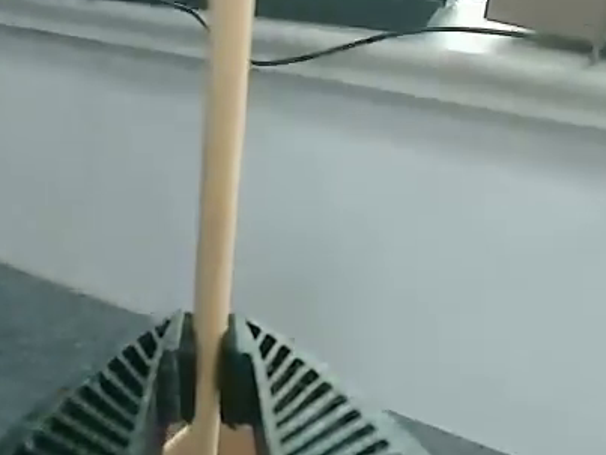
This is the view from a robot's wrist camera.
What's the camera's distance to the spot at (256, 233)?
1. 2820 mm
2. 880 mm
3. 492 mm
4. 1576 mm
3.
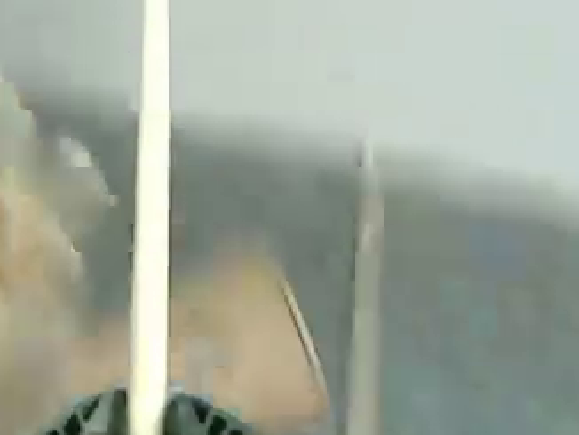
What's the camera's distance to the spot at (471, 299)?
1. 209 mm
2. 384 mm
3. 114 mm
2.
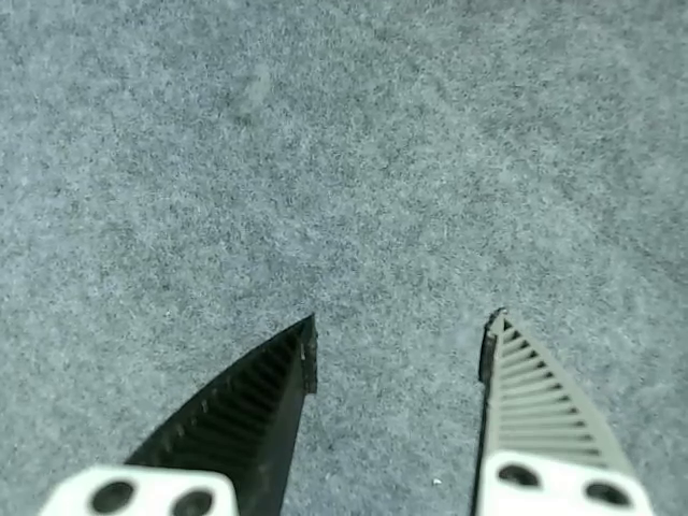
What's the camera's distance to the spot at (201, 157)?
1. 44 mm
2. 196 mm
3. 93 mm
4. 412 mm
2.
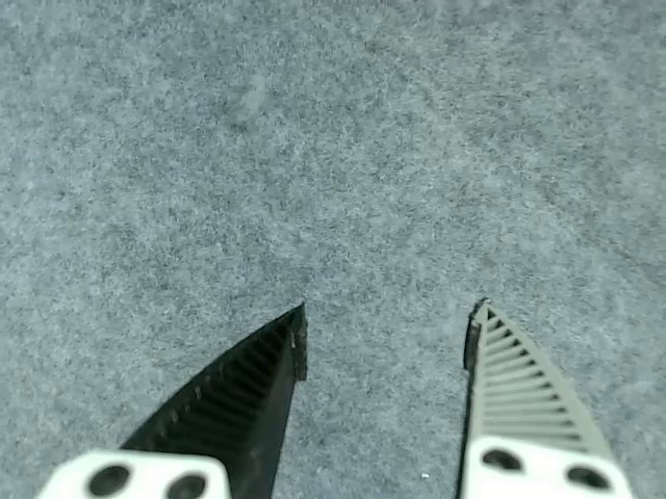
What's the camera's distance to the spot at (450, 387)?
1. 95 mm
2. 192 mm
2.
